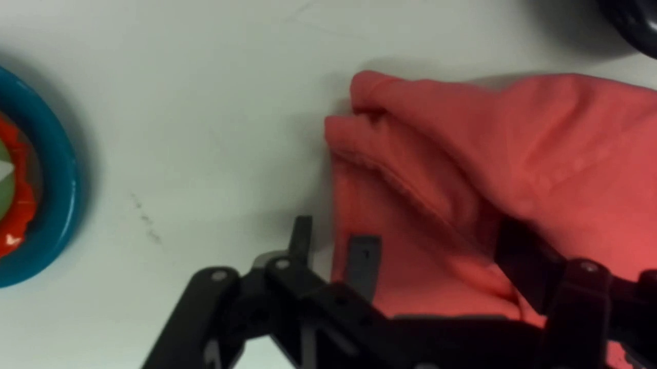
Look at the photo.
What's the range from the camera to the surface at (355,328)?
~8.4 cm
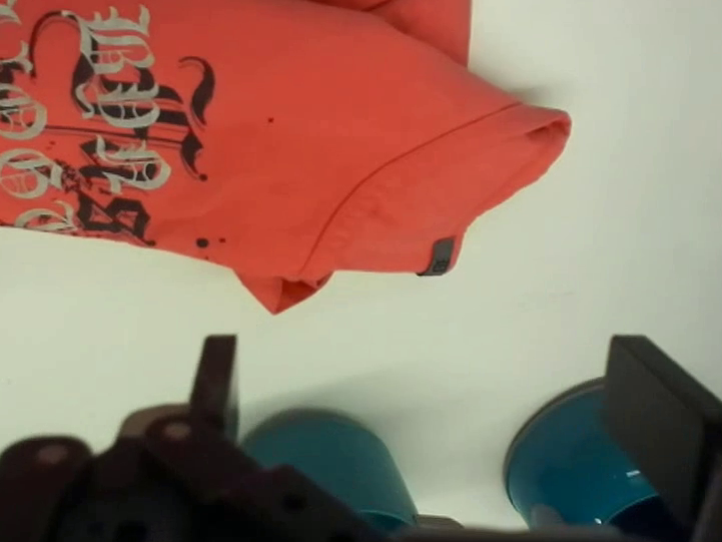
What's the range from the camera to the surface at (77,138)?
~27.9 cm
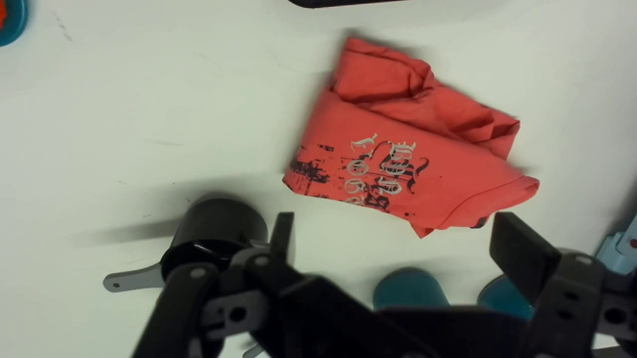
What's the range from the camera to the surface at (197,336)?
~8.6 cm
